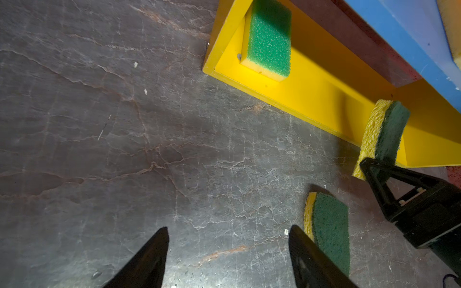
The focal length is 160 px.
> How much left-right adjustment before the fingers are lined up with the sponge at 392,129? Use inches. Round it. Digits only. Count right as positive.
9
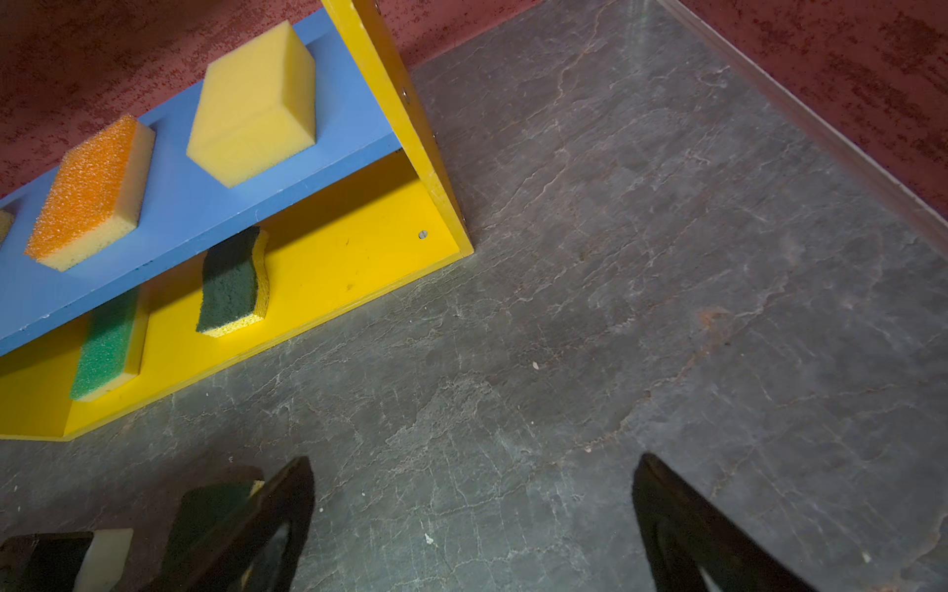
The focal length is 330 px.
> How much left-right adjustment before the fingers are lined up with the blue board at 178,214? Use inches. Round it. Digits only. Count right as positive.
-8
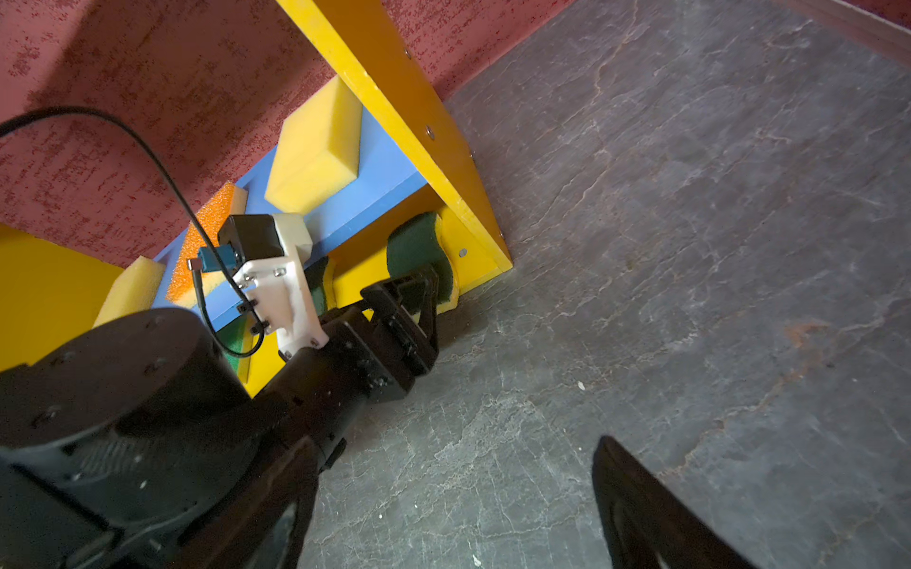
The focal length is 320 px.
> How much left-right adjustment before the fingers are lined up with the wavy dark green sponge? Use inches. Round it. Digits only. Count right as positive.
-2
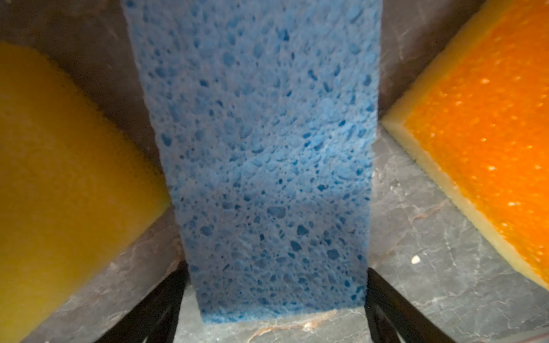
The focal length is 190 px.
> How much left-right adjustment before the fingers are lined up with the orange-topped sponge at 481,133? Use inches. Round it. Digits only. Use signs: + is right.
3
